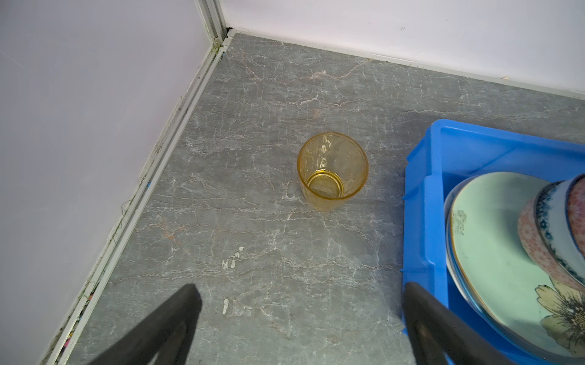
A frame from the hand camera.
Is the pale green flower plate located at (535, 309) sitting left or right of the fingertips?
Right.
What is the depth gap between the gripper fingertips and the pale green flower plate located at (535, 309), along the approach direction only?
About 3.2 inches.
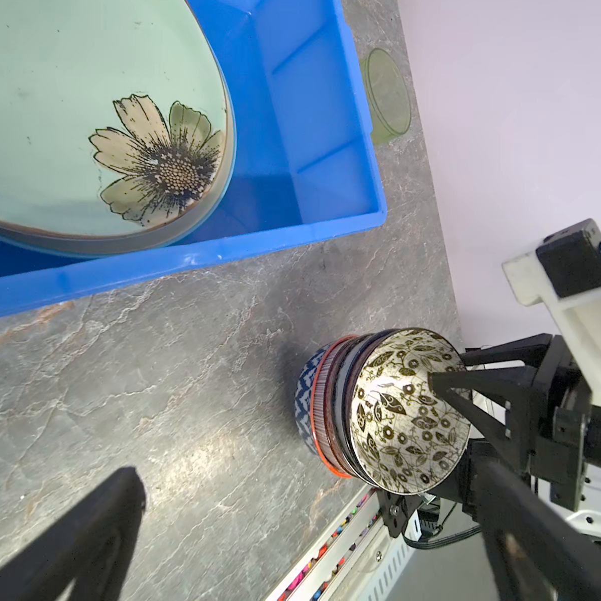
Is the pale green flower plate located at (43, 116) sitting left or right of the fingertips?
Left.
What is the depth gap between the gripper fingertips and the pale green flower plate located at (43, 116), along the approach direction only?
About 5.7 inches.
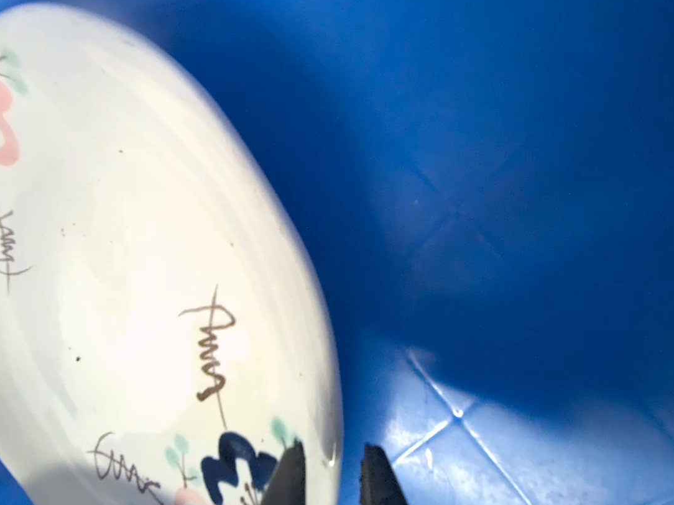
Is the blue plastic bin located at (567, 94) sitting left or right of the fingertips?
Right.
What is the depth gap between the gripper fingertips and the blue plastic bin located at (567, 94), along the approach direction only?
About 0.9 inches.
